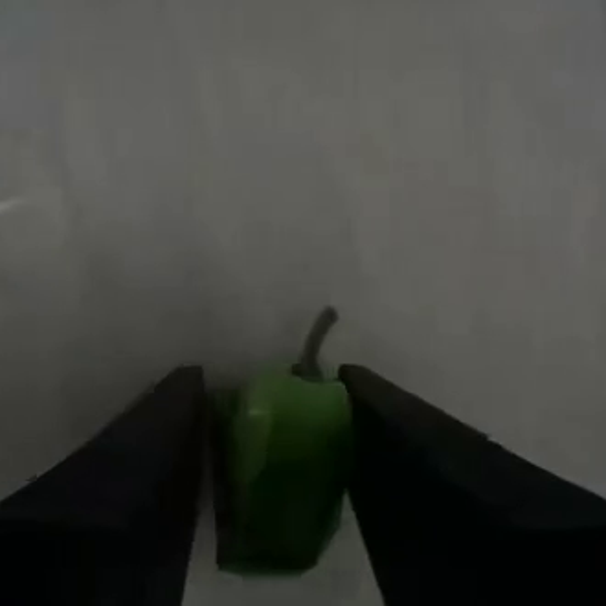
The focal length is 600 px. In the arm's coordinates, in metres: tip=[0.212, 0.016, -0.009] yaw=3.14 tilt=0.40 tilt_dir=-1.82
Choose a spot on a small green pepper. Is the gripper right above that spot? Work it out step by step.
Small green pepper: pixel (280, 458)
Spot straight below the gripper: (274, 387)
Error right in the image ≈ -0.003 m
Error up in the image ≈ -0.008 m
Image right, in the arm's axes = (cos(yaw), sin(yaw)) = (cos(3.14), sin(3.14)) = (-1.000, 0.002)
Image up, in the arm's axes = (-sin(yaw), cos(yaw)) = (-0.002, -1.000)
Move = error right * image right + error up * image up = -0.003 * (-1.000, 0.002) + (-0.008) * (-0.002, -1.000) = (0.003, 0.008) m
Target = tip + move = (0.212, 0.016) + (0.003, 0.008) = (0.215, 0.024) m
Distance to move = sqrt(0.003^2 + 0.008^2) = 0.009 m
Lined up (within 0.02 m)? 0.009 < 0.02, so yes
